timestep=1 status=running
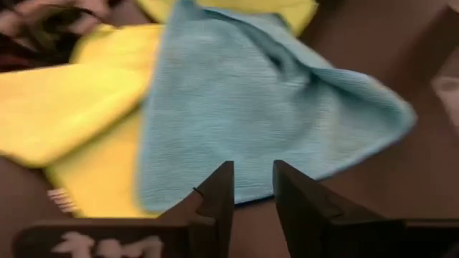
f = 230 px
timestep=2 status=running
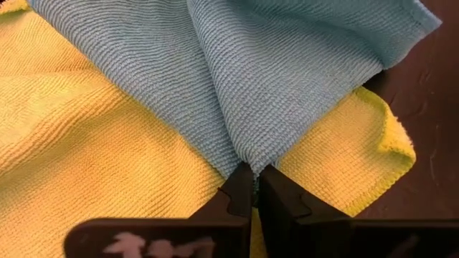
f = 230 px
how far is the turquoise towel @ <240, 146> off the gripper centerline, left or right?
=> 6 millimetres to the left
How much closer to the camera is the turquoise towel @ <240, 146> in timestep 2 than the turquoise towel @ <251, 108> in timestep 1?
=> 123 millimetres
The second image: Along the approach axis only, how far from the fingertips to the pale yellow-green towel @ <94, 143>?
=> About 15 millimetres
